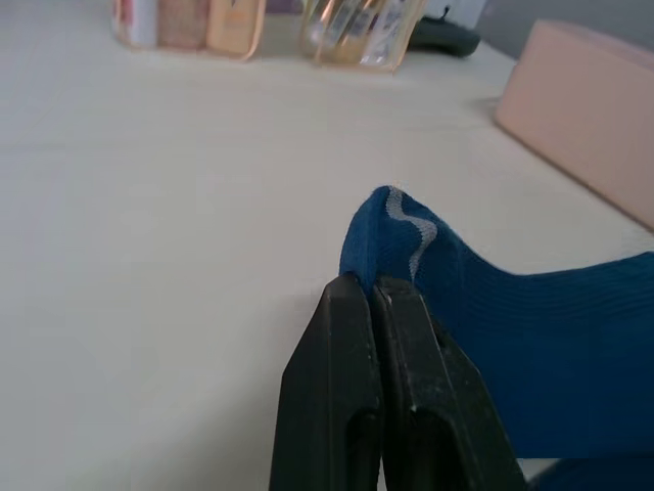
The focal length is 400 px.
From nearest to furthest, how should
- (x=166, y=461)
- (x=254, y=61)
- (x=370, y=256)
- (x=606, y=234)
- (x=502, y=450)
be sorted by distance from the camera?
(x=502, y=450)
(x=370, y=256)
(x=166, y=461)
(x=606, y=234)
(x=254, y=61)

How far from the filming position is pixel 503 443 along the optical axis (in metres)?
0.055

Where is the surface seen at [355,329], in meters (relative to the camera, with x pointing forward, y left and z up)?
(0.067, -0.005, -0.014)

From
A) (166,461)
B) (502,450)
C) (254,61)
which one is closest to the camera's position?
(502,450)

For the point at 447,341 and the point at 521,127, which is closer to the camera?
the point at 447,341

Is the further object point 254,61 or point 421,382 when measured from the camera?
point 254,61

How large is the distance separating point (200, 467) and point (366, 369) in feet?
0.269

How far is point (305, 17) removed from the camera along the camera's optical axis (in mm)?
401

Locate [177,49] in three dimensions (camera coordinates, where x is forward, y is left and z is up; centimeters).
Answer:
(34.4, 12.6, 16.4)

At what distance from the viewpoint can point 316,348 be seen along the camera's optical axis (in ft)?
0.215

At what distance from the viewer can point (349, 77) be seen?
0.420 metres

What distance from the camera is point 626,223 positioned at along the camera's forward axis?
328 millimetres

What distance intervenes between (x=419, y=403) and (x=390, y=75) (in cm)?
46.2

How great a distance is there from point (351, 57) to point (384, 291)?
1.317 feet

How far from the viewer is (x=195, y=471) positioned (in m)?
0.113

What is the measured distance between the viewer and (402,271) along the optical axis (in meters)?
0.103

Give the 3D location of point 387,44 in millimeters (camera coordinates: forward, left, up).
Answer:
(434, -67, 213)

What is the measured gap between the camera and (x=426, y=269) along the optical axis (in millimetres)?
117

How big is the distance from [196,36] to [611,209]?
38.3 cm

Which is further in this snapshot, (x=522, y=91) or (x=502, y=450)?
(x=522, y=91)

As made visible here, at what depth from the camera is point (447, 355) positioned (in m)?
0.065

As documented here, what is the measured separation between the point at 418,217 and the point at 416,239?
0.012 meters

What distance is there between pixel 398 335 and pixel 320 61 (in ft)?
1.313
